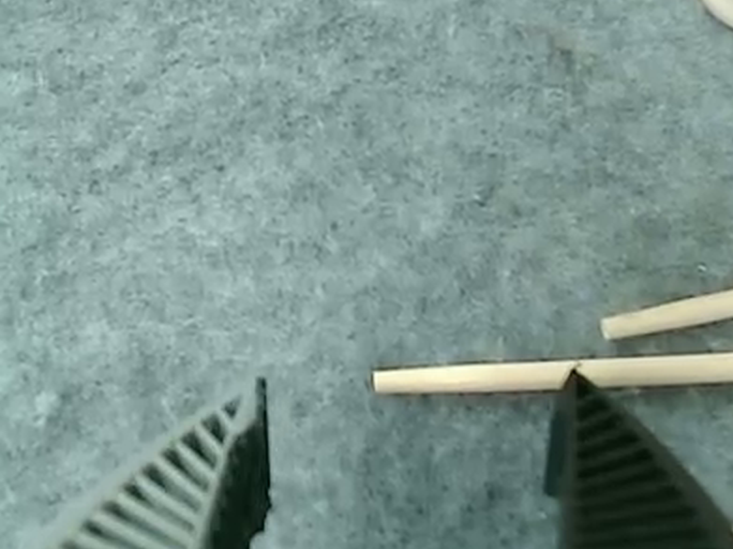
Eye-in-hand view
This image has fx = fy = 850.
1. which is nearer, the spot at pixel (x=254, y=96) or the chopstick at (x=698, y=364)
the chopstick at (x=698, y=364)
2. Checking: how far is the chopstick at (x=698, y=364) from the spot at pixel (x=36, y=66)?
Around 14.6 cm, point to point.
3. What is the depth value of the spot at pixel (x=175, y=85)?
Its depth is about 17.9 cm.
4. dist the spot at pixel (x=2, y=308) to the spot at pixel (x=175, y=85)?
approx 5.8 cm
